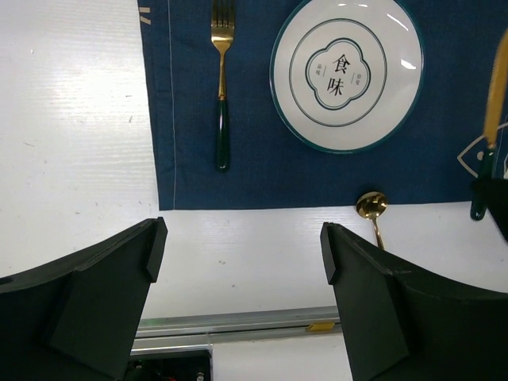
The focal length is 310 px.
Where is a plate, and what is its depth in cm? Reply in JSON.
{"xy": [346, 65], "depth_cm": 35.5}
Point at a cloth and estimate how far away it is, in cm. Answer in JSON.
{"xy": [424, 164], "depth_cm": 40.6}
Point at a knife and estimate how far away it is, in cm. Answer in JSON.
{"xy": [490, 127], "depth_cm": 31.4}
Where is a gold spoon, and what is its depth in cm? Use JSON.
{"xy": [371, 205], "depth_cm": 40.8}
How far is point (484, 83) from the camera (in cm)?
38.3
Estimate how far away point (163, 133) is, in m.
0.357
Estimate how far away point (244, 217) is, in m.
0.403
